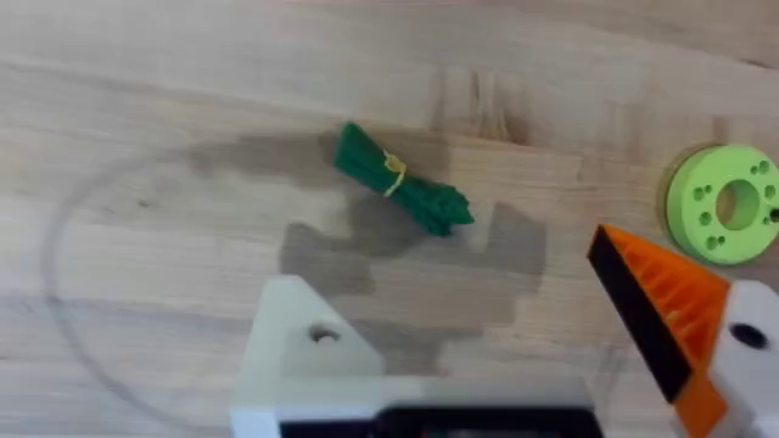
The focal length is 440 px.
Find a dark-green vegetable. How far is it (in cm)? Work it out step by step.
Location: (402, 187)
Opposite edges: (339, 137), (462, 224)
Apparent size = sqrt((462 - 339)**2 + (224 - 137)**2) = 151 px
True size ~ 9.6 cm
Depth = focal length * true size / apparent size = 440 * 9.6 / 151 = 28.0 cm
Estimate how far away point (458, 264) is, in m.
0.314
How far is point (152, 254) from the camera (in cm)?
28.1
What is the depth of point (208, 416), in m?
0.294
